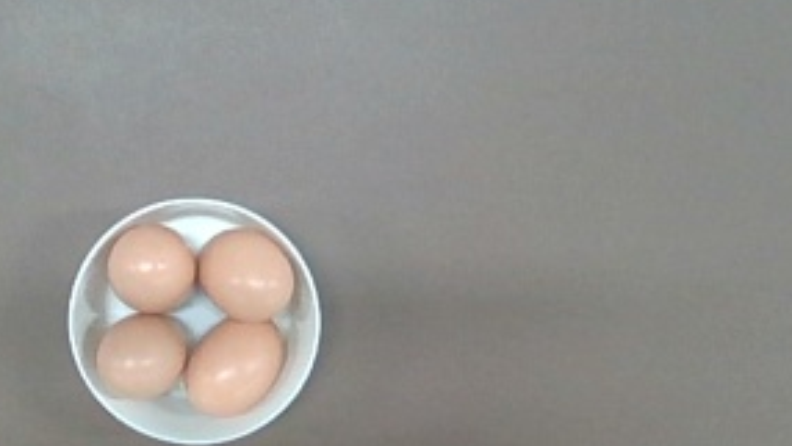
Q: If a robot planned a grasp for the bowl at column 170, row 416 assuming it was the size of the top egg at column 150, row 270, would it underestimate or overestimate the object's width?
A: underestimate
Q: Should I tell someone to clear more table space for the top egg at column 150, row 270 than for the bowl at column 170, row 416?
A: no
